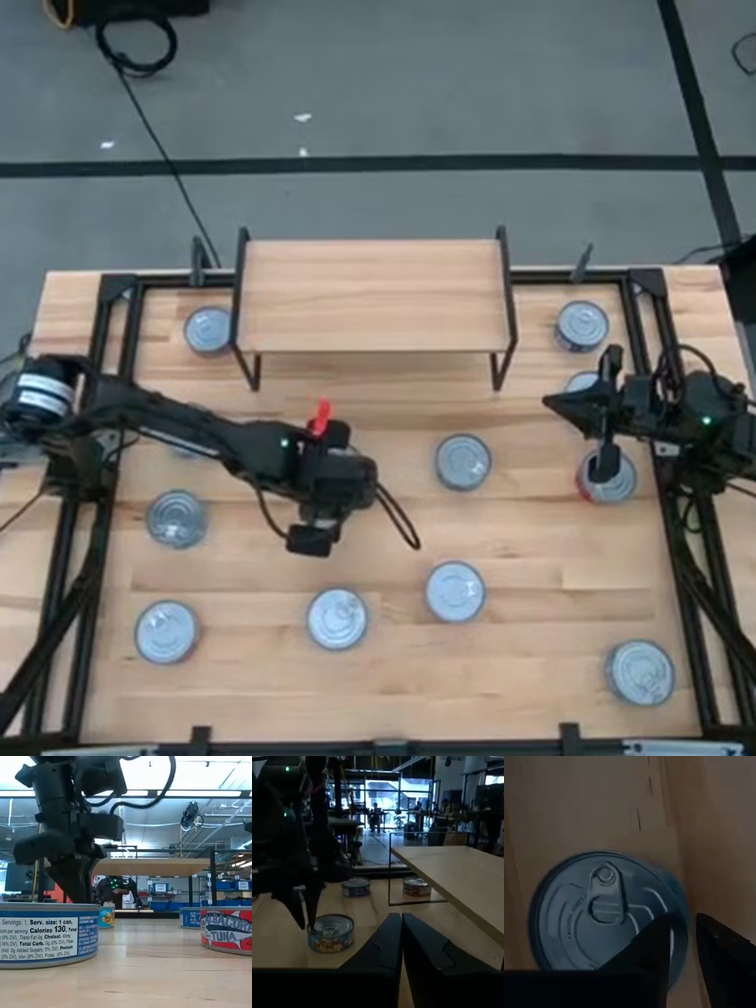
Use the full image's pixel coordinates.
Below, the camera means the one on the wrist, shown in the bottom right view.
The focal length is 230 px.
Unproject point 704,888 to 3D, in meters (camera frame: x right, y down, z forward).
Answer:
(0.045, 0.004, 0.136)

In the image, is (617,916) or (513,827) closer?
(617,916)

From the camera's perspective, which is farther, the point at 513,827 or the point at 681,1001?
the point at 513,827

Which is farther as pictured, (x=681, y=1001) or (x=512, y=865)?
(x=512, y=865)

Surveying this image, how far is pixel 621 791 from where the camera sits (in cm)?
14.5

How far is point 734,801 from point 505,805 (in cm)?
14.9

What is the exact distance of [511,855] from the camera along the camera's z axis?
0.175m

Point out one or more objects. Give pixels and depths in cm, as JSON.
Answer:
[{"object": "tin", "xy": [606, 915], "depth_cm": 11.7}]

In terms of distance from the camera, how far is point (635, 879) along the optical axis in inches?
4.44

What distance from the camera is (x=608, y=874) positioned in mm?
114

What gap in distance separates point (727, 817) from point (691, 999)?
113 millimetres

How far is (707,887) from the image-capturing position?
0.135 metres

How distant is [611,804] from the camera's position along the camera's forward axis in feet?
0.484

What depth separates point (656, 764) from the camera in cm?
13.5

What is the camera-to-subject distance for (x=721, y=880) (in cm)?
13.2

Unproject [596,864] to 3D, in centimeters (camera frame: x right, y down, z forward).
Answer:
(-1.6, -0.8, 11.6)

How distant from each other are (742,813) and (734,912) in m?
0.058

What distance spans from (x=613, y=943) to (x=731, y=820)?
94 mm
